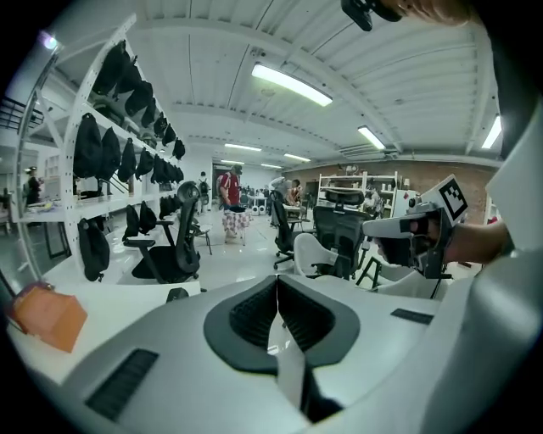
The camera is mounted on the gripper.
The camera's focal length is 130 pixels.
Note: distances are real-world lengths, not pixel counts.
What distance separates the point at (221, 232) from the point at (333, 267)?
It comes to 2.63 m.
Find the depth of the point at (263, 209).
Approximately 5.44 m.
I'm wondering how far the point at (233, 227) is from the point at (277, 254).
Approximately 0.91 m.
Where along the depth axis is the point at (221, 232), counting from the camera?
2.94 m, roughly.
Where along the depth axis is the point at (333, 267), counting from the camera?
I'd estimate 1.01 m.
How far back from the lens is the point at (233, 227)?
2.22 m, roughly.
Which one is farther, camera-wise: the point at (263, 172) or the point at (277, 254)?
My answer is the point at (263, 172).
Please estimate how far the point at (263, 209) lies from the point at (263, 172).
approx 1.57 m
